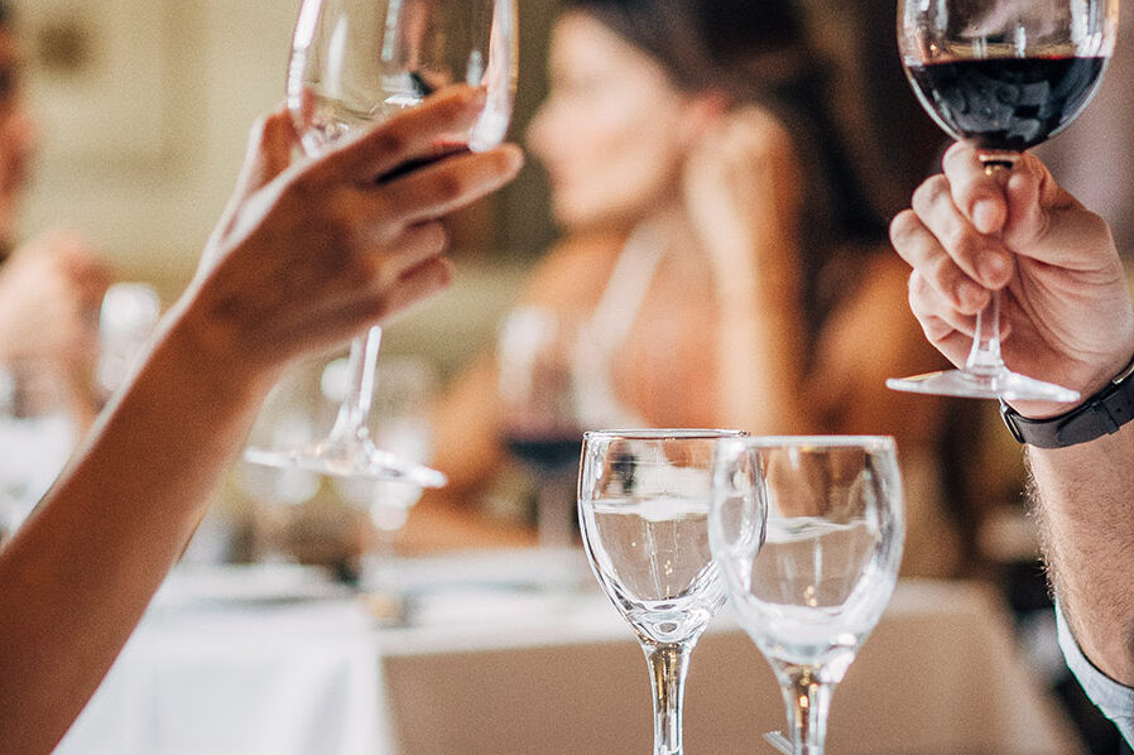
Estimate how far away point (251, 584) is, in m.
2.941
